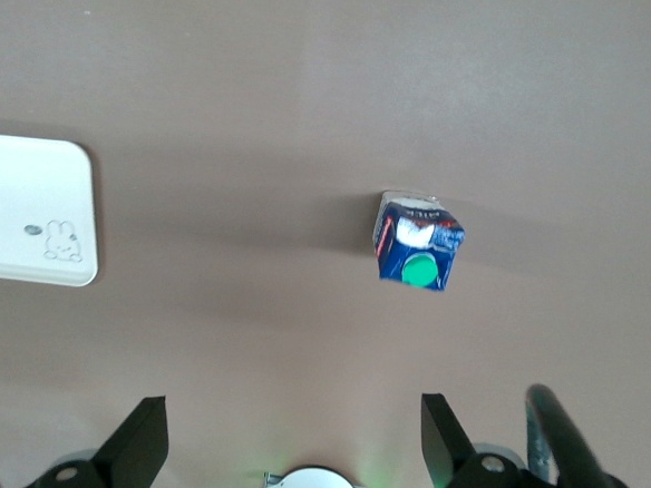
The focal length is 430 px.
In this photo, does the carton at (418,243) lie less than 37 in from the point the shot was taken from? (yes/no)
Yes.
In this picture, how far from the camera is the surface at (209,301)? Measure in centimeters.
66.4
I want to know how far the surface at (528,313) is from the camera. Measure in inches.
24.8
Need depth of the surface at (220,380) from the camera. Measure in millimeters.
705
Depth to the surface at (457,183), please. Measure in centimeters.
58.4
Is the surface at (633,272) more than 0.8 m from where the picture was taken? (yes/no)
No.
